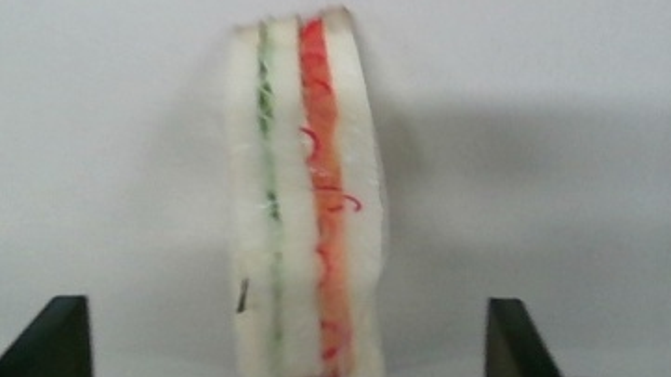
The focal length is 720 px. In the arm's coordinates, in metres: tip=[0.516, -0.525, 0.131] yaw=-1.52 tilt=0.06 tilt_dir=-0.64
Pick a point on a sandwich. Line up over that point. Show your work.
Sandwich: at (300, 223)
Where the gripper would land: (299, 229)
Offset right in the image ≈ 0.000 m
Offset up in the image ≈ 0.001 m
Image right, in the arm's axes = (cos(yaw), sin(yaw)) = (cos(-1.52), sin(-1.52)) = (0.051, -0.999)
Image up, in the arm's axes = (-sin(yaw), cos(yaw)) = (0.999, 0.051)
Move = offset right * image right + offset up * image up = 0.000 * (0.051, -0.999) + 0.001 * (0.999, 0.051) = (0.001, 0.000) m
Goal = tip + move = (0.516, -0.525) + (0.001, 0.000) = (0.517, -0.525) m
Distance to move = sqrt(0.001^2 + 0.000^2) = 0.001 m
Lined up to begin with (within 0.02 m)? 0.001 < 0.02, so yes
